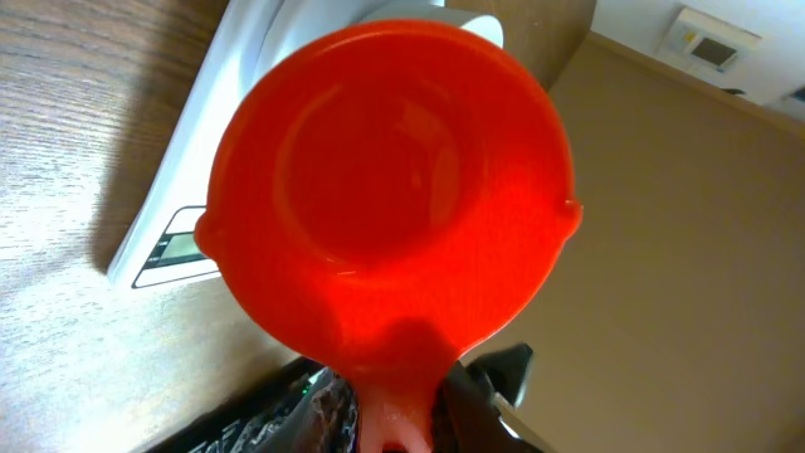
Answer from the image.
For the arm to point straight at the scale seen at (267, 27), its up/down shift in the gripper's own frame is 7 centimeters up.
The scale has a depth from the camera of 16 centimeters.
